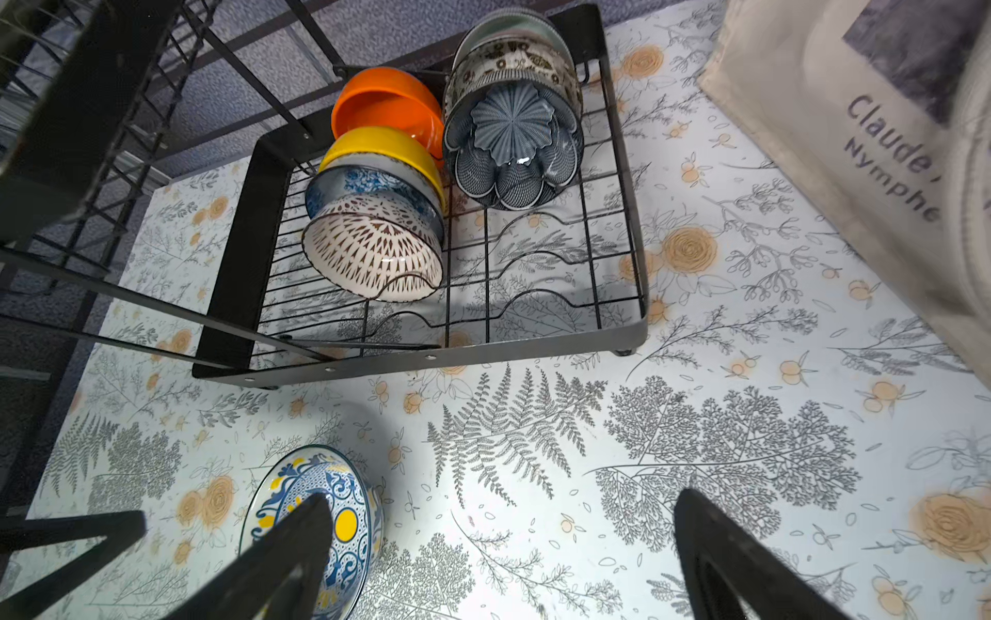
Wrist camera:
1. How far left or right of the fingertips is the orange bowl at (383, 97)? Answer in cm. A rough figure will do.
11 cm left
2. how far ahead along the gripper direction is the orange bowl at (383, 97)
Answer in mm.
Roughly 309 mm
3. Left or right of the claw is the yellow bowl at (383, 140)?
Left
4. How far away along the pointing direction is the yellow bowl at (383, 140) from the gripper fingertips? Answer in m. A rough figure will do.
Roughly 0.25 m
